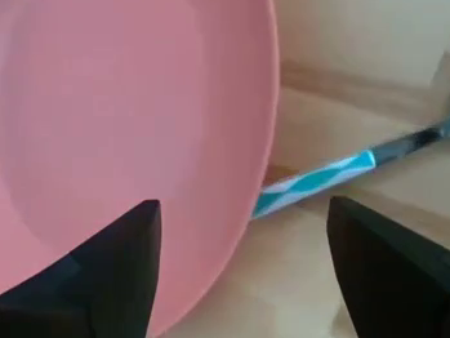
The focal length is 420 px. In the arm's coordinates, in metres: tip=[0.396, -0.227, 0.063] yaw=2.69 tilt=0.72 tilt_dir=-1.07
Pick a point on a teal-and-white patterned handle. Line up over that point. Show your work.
Teal-and-white patterned handle: pixel (322, 177)
Going straight down, the gripper lands at: (331, 194)
Error right in the image ≈ 0.000 m
Error up in the image ≈ 0.008 m
Image right, in the arm's axes = (cos(yaw), sin(yaw)) = (cos(2.69), sin(2.69)) = (-0.900, 0.436)
Image up, in the arm's axes = (-sin(yaw), cos(yaw)) = (-0.436, -0.900)
Move = error right · image right + error up · image up = 0.000 · (-0.900, 0.436) + 0.008 · (-0.436, -0.900) = (-0.003, -0.007) m
Goal = tip + move = (0.396, -0.227) + (-0.003, -0.007) = (0.393, -0.234) m
Distance to move = √((-0.003)² + (-0.007)²) = 0.008 m
Lined up already (within 0.02 m)? 0.008 < 0.02, so yes
